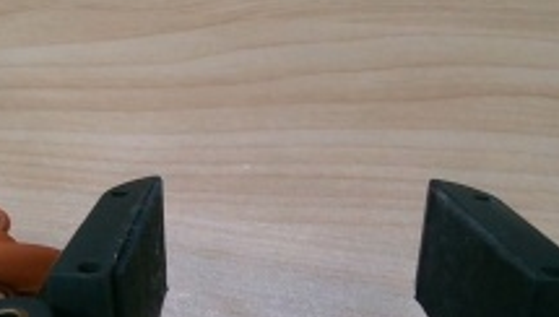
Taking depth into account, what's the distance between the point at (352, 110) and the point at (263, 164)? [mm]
~33 mm

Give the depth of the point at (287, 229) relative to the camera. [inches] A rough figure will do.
~6 in

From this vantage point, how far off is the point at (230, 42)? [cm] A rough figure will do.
~19 cm

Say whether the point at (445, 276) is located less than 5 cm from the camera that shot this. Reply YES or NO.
NO

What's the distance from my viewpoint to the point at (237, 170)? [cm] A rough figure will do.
~16 cm

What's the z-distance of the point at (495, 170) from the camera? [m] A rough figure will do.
~0.16 m

